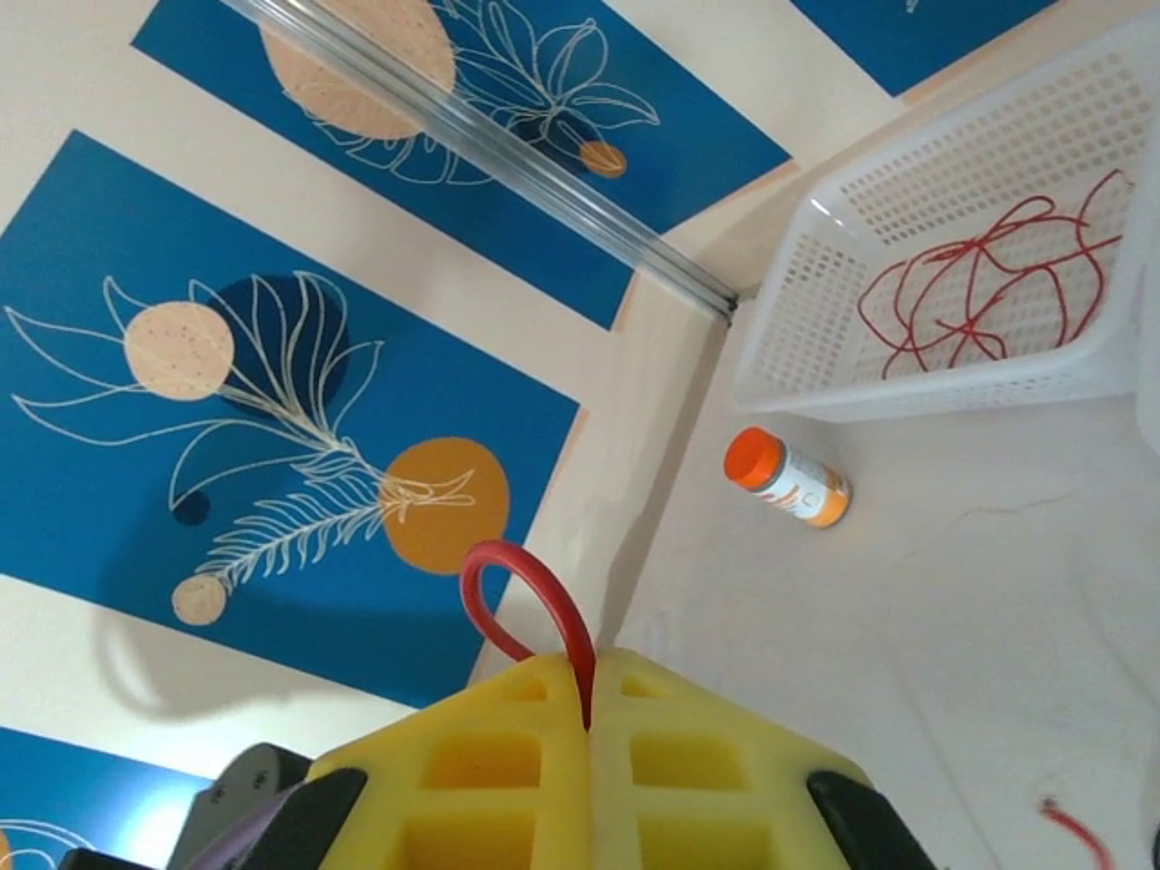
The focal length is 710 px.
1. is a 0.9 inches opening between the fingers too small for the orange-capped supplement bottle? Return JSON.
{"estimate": true}
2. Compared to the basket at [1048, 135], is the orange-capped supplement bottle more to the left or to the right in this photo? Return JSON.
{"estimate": "left"}
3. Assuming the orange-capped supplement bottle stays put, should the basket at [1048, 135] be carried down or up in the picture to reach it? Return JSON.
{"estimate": "down"}
